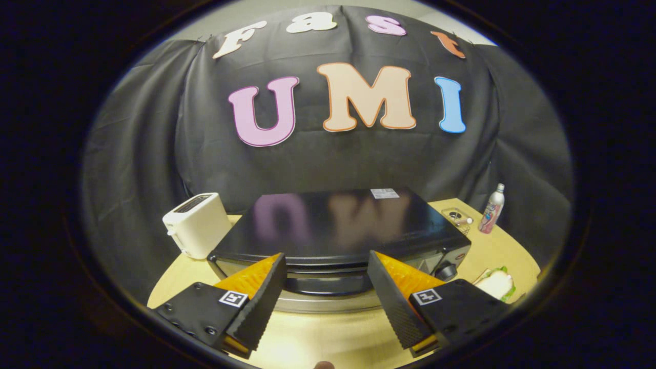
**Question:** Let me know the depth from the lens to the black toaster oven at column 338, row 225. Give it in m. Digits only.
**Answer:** 0.215

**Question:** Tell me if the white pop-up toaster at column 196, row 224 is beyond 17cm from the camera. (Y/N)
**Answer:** Y.

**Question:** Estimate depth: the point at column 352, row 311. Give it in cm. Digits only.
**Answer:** 21.5

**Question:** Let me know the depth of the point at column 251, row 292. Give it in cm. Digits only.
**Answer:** 7.2

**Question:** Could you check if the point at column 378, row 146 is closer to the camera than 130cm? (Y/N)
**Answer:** Y.

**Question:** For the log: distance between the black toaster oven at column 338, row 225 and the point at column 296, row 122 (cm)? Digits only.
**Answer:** 48.6

